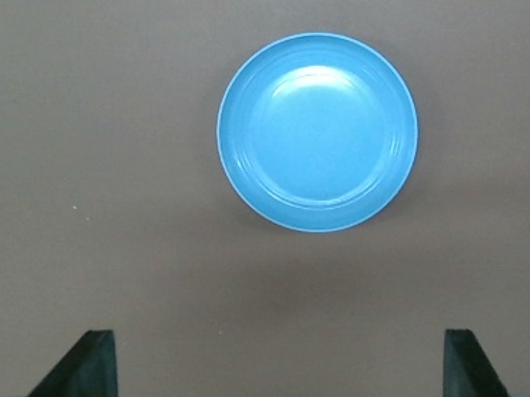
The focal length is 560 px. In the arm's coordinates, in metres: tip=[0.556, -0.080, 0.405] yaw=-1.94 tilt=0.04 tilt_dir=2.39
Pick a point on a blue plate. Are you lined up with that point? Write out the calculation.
Blue plate: at (317, 122)
Spot straight below the gripper: (312, 145)
Offset right in the picture ≈ 0.005 m
Offset up in the picture ≈ 0.023 m
Picture right, in the arm's axes = (cos(yaw), sin(yaw)) = (cos(-1.94), sin(-1.94)) = (-0.361, -0.933)
Picture up, in the arm's axes = (-sin(yaw), cos(yaw)) = (0.933, -0.361)
Move = offset right × picture right + offset up × picture up = 0.005 × (-0.361, -0.933) + 0.023 × (0.933, -0.361) = (0.020, -0.013) m
Target = tip + move = (0.556, -0.080) + (0.020, -0.013) = (0.576, -0.093) m
Length of the move = √(0.020² + (-0.013)²) = 0.024 m
Lined up (within 0.02 m)? 0.024 ≥ 0.02, so no
